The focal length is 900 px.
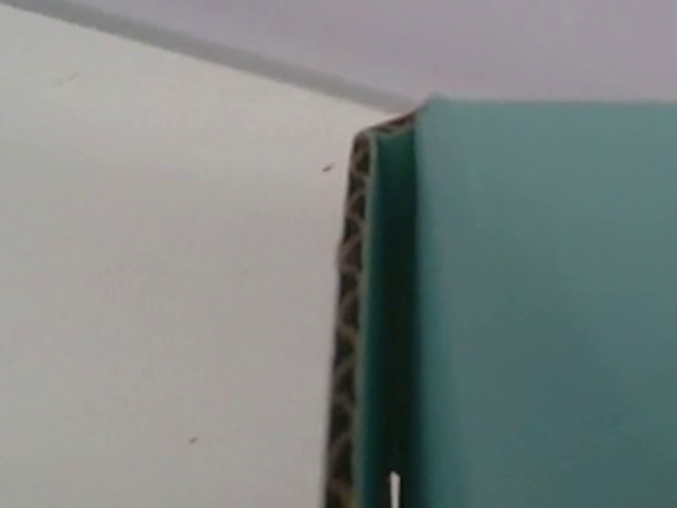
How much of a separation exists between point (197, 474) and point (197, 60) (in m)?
0.21

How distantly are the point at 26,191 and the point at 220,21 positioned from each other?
14.8cm

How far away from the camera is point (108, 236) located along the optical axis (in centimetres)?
32.8

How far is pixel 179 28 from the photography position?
438 mm

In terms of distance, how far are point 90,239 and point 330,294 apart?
3.53 inches

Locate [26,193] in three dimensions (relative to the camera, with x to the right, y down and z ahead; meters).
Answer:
(-0.113, -0.021, 0.331)

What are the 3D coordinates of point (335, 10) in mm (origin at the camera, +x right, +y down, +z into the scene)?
(-1, -113, 432)

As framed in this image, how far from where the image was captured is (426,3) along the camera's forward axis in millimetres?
427

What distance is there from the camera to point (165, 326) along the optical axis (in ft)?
1.01

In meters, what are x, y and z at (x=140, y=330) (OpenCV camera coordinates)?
(-0.066, 0.026, 0.303)

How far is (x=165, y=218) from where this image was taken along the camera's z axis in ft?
1.12

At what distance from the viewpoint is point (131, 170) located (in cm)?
35.5

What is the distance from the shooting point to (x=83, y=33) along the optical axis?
1.325 feet

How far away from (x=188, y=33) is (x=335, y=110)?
0.08 m

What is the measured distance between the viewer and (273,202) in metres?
0.37

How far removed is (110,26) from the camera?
0.43 metres

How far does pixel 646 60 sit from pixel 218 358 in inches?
10.50
